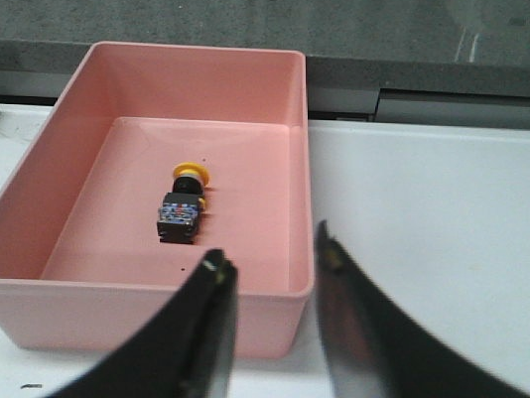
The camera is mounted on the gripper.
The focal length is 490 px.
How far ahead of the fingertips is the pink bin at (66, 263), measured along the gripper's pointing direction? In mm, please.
About 282 millimeters.
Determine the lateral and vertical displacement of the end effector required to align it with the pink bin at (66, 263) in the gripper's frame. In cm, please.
Left by 18.5 centimeters and down by 18.3 centimeters.
